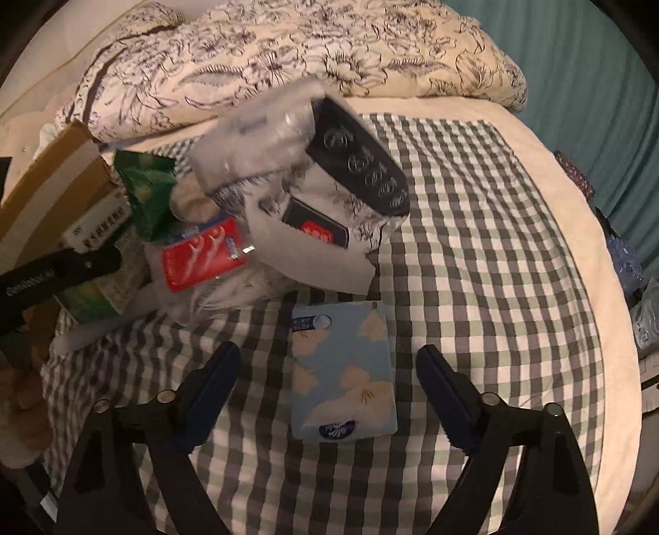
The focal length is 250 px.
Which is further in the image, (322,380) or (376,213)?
(376,213)

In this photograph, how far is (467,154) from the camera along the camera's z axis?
23.1 cm

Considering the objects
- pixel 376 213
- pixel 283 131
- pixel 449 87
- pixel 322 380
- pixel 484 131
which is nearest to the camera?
pixel 283 131

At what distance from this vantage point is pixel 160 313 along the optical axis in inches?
6.37

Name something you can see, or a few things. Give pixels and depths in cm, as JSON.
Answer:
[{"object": "floss bag", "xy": [202, 255], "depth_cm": 12.5}, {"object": "tissue pack", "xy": [344, 371], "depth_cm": 11.9}, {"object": "bed", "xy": [474, 231], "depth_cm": 17.8}, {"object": "green sachet", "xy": [146, 194], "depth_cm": 13.6}]

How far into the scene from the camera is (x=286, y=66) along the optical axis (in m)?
0.296

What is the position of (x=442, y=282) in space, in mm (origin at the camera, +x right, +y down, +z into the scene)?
(75, 4, 158)

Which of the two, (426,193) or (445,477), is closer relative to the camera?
(445,477)

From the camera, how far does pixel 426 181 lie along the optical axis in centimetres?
21.0

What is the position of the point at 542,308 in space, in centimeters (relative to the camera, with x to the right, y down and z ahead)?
(15.4, 2.3, 13.5)

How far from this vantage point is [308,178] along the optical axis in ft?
0.365

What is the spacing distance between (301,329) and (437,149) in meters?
0.246

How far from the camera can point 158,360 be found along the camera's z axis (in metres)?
0.144

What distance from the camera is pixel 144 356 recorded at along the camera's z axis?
14.6 centimetres

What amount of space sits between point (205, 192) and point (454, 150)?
0.858 ft

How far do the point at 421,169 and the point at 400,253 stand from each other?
10.2 centimetres

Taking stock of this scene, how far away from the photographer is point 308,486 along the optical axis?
102mm

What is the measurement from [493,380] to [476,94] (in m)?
0.522
